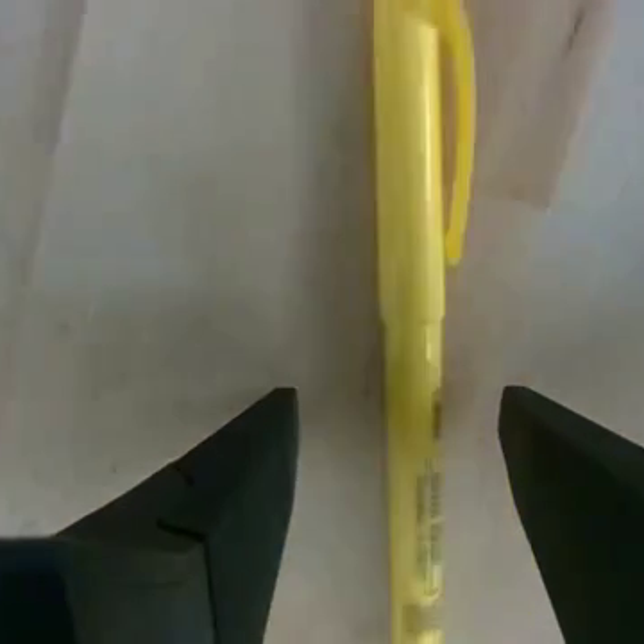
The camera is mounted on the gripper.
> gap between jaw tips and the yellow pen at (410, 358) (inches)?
0.5 inches.
